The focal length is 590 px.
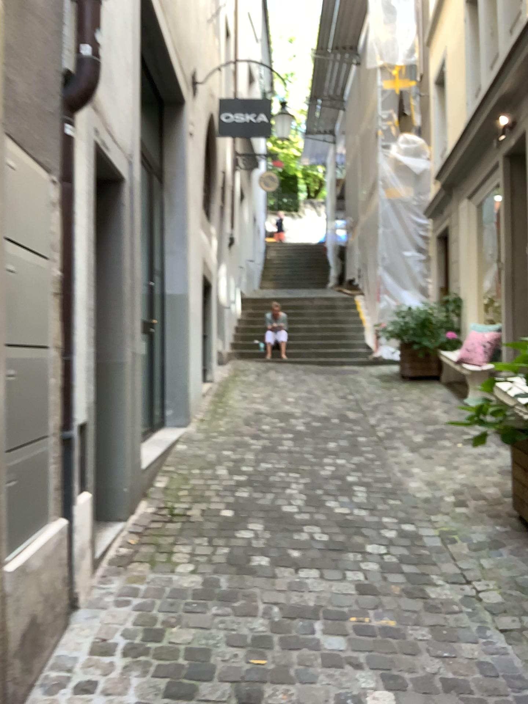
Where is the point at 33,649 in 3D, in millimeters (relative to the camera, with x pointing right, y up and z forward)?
(-747, -963, 1908)

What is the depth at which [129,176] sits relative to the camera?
11.4ft

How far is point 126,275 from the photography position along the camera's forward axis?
11.6ft

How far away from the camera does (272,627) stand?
2297mm

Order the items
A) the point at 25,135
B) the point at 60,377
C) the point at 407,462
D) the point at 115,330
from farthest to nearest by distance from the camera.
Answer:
the point at 407,462, the point at 115,330, the point at 60,377, the point at 25,135

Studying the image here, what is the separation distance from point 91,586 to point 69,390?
87cm

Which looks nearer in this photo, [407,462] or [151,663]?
[151,663]

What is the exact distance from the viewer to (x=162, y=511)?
3.46m

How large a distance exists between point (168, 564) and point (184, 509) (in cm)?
71

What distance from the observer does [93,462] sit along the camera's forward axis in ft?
10.7

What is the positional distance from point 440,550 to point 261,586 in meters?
1.00

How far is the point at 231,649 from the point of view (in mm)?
2145

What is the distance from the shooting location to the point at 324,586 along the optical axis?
2.64 metres

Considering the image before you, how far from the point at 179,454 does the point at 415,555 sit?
219 cm

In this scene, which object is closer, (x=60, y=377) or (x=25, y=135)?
(x=25, y=135)

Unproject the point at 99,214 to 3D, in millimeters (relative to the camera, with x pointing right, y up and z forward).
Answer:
(-944, 770, 3369)

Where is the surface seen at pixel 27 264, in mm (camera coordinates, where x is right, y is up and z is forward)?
(-770, 279, 1921)

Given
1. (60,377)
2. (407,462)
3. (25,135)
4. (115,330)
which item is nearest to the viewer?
(25,135)

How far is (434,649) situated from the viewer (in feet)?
7.21

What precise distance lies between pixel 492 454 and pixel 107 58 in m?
3.80

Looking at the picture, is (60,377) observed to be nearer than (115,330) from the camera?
Yes

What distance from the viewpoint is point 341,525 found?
3.34m

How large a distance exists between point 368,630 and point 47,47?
2.49 meters
